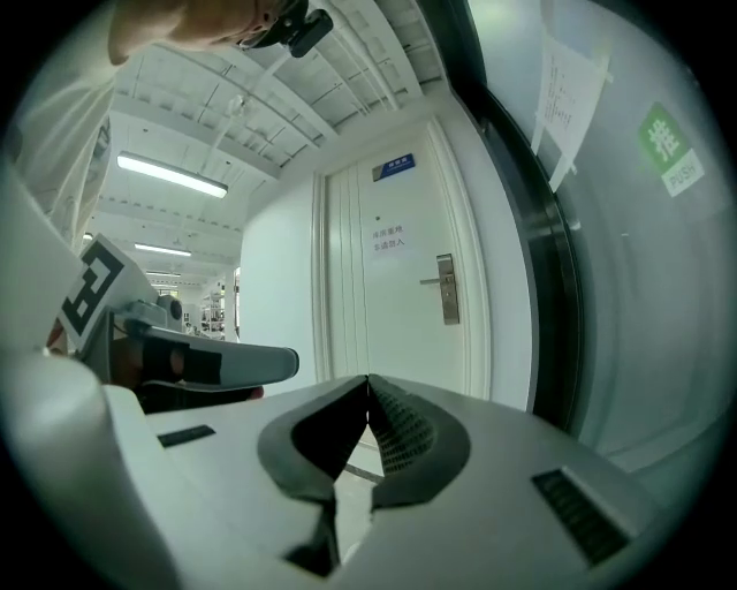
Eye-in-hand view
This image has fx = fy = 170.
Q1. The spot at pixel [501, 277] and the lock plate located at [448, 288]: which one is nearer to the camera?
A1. spot at pixel [501, 277]

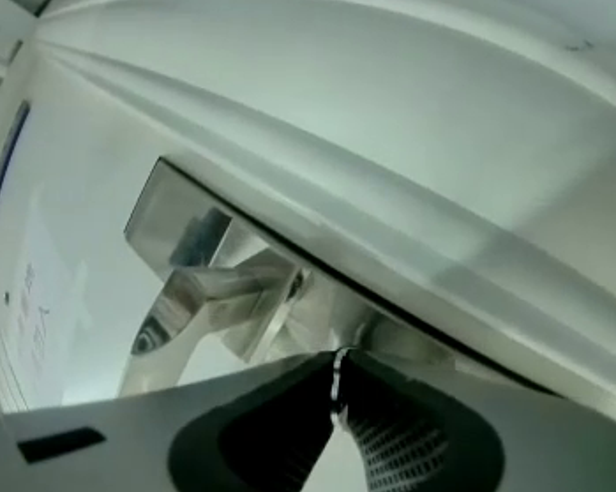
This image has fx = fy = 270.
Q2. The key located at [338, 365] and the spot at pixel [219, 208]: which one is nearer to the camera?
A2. key located at [338, 365]

